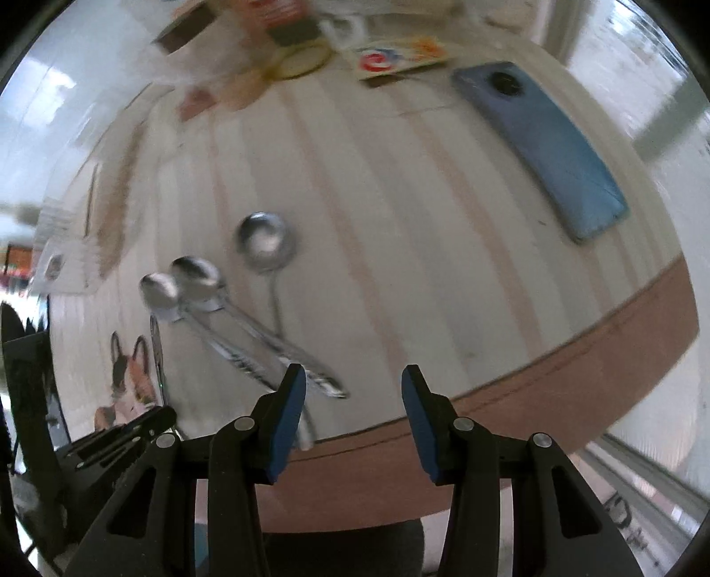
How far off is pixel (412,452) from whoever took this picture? Approx. 5.9 inches
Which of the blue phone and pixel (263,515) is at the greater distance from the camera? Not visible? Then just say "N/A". Pixel (263,515)
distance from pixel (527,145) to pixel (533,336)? Approx. 5.2 inches
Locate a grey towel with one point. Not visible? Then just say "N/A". N/A
